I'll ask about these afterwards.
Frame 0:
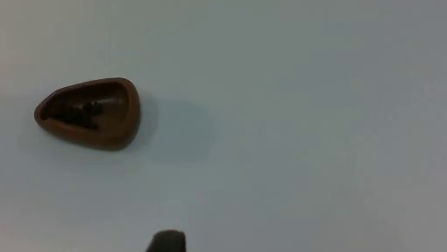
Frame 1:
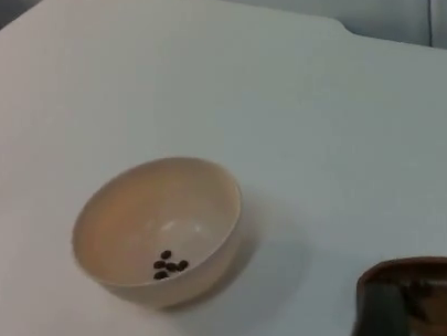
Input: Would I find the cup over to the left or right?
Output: Right
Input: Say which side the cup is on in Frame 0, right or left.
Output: Left
